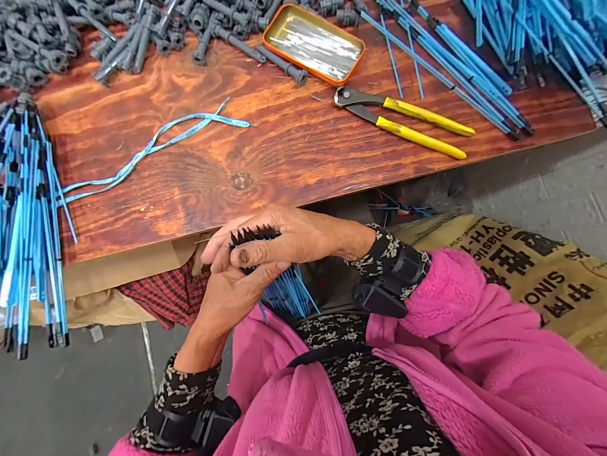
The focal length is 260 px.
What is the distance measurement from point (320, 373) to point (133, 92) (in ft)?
1.634

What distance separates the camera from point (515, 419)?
200 millimetres

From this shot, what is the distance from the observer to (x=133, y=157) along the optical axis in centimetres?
39.5

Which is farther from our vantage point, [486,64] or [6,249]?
[486,64]

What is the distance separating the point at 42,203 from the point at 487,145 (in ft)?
2.155

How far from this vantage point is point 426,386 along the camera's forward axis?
8.97 inches

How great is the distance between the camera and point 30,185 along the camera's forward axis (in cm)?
37.4

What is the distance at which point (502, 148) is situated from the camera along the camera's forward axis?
1.259 feet

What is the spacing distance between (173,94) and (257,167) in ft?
0.602

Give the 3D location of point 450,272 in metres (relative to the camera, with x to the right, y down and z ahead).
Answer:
(0.167, 0.051, 0.295)

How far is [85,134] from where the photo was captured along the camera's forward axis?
1.346ft

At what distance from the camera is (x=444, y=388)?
214 millimetres

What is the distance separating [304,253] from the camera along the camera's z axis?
0.868 feet

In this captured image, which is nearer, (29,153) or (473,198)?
(29,153)

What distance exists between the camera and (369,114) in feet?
1.268

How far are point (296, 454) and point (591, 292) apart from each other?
2.490 ft

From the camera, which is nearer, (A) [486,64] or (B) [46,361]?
(A) [486,64]

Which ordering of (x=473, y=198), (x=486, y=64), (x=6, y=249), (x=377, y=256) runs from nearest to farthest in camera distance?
(x=377, y=256), (x=6, y=249), (x=486, y=64), (x=473, y=198)

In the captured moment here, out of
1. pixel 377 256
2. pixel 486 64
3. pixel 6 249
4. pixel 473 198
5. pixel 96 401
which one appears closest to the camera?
pixel 377 256

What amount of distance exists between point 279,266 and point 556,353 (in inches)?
10.78

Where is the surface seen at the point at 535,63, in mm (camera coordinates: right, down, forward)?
(339, -240, 380)

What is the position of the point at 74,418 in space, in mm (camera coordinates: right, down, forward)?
(-1040, 864, 1181)

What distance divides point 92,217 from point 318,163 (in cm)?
34.8
